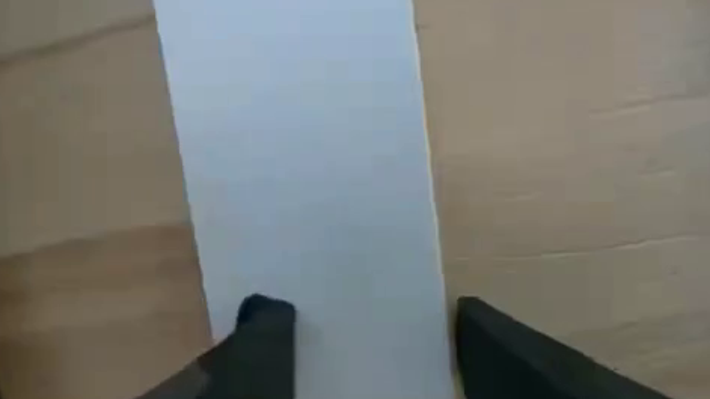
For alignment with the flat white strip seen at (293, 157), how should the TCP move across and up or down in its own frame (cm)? 1.7 cm to the left and 3.6 cm up to line up with the flat white strip.
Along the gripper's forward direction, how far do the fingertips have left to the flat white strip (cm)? About 0.5 cm.
